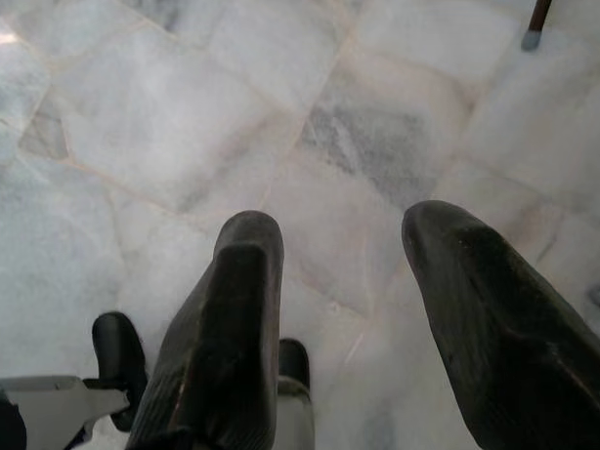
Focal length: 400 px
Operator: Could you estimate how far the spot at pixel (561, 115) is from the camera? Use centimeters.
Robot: ~65 cm.
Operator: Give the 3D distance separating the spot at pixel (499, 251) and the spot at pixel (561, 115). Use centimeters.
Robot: ~73 cm.
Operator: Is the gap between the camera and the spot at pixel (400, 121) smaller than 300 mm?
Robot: No.
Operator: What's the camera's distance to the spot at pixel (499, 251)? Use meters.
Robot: ~0.07 m.
